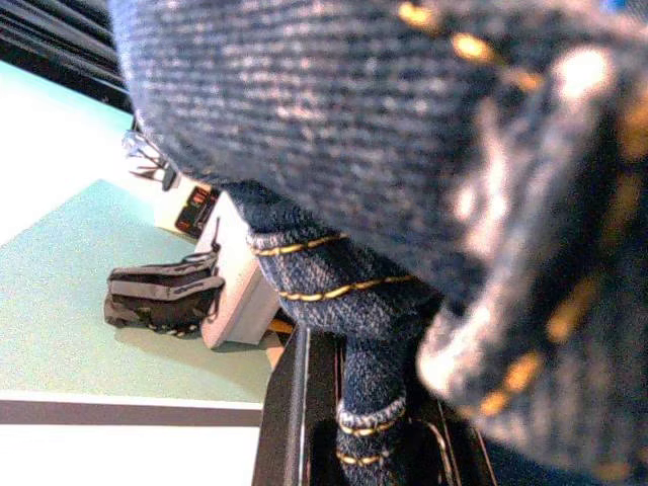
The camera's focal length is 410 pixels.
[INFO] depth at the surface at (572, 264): 8.5 centimetres
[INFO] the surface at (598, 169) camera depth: 7.7 centimetres
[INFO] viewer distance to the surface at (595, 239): 8.3 centimetres
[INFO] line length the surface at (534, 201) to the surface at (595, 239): 1.5 centimetres
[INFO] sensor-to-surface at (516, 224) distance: 8.6 centimetres
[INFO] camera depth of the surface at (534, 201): 8.3 centimetres
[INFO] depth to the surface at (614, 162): 7.6 centimetres
